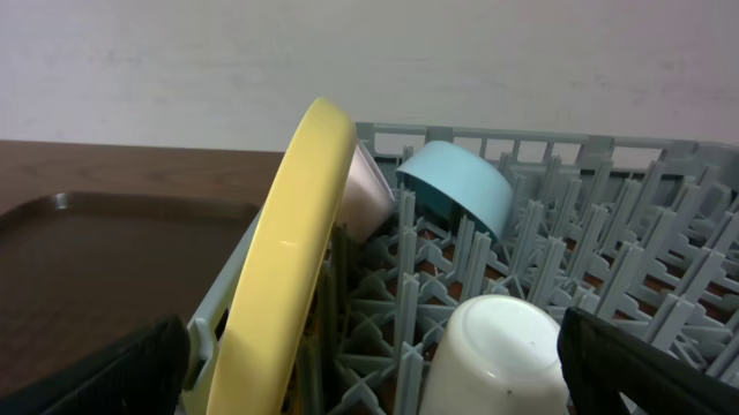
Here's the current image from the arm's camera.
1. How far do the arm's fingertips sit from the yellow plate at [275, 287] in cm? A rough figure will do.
5
